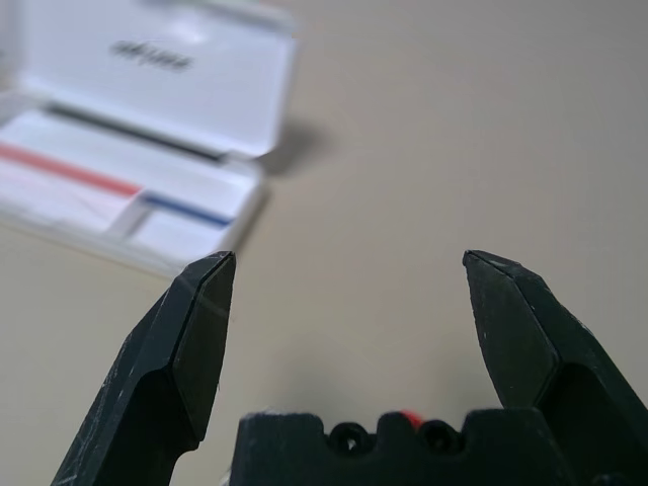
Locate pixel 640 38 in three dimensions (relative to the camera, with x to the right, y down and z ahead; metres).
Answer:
(0.388, -0.245, 0.475)

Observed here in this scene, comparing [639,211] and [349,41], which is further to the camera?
[349,41]

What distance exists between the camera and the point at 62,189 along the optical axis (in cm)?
24.2

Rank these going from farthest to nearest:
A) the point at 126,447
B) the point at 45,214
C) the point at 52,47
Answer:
the point at 52,47
the point at 45,214
the point at 126,447

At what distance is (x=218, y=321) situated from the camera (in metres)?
0.102

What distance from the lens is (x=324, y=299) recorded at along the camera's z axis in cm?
21.6

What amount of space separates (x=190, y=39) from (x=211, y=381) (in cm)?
22.5

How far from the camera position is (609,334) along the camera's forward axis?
0.717 feet

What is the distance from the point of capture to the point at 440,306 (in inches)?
8.66

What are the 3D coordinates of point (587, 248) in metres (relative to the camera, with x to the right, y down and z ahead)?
(0.175, 0.004, 0.256)

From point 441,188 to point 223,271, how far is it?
20.9cm

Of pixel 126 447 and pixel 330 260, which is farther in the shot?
pixel 330 260

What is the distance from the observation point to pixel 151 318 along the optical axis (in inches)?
3.29

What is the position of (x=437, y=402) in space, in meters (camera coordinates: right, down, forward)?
(0.057, 0.075, 0.188)

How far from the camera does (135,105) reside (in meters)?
0.269

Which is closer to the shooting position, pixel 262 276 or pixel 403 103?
pixel 262 276

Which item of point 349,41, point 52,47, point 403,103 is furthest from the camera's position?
point 349,41

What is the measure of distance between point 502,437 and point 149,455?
61mm

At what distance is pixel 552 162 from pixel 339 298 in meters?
0.215

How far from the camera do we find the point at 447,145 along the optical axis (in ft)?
1.013

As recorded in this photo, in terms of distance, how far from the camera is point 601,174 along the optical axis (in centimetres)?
30.5

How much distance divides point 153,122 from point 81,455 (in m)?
0.250

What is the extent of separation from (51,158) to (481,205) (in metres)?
0.287
